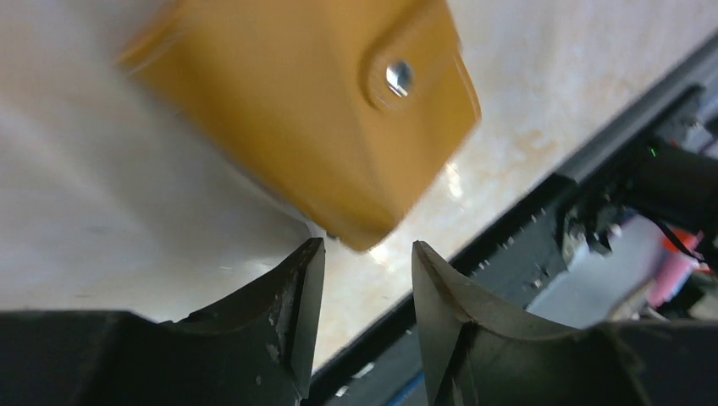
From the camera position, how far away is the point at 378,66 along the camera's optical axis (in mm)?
104

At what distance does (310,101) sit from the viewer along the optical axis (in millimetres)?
99

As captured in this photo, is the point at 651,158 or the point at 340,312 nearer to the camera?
the point at 340,312

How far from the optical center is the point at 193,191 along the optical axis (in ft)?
0.368

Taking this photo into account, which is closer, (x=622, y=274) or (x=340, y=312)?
(x=340, y=312)

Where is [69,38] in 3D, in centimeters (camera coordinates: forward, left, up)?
(8.0, 6.5, 3.6)

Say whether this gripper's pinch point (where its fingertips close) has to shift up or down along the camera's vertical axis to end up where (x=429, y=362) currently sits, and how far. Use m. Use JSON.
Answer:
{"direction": "down", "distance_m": 0.024}

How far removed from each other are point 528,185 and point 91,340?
0.245m

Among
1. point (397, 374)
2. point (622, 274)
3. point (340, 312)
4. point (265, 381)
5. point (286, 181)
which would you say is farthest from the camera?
point (622, 274)

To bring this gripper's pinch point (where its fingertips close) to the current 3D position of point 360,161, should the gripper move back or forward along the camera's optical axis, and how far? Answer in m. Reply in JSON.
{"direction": "back", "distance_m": 0.030}

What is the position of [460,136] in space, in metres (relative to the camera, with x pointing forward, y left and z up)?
(0.147, -0.038, 0.027)

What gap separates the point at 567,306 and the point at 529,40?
1.182 feet

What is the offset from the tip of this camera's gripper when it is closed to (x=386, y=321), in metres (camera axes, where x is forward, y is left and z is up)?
(0.078, -0.013, -0.055)

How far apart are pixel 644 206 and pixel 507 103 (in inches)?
8.12

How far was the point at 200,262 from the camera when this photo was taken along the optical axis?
0.410ft

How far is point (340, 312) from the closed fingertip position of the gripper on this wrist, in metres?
0.052

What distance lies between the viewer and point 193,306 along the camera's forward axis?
0.132 m

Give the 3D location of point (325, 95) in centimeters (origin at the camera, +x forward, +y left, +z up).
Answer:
(10.0, 1.1, 3.0)

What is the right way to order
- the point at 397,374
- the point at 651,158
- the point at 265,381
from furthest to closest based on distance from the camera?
the point at 651,158
the point at 397,374
the point at 265,381

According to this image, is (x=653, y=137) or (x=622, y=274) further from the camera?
(x=622, y=274)

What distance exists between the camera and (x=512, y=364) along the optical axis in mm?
47

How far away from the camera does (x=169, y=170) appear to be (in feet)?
0.344

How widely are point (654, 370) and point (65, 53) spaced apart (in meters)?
0.114

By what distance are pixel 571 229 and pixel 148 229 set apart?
302 millimetres

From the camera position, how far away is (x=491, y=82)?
169 millimetres

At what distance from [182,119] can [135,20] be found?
2.6 centimetres

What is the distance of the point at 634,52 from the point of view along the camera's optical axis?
238 millimetres
